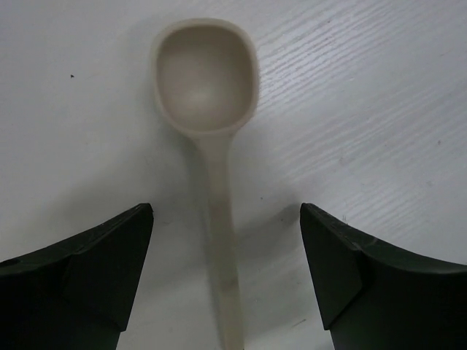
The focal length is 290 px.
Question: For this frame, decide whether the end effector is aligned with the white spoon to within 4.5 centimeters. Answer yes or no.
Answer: no

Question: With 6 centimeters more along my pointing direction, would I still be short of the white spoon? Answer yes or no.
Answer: no

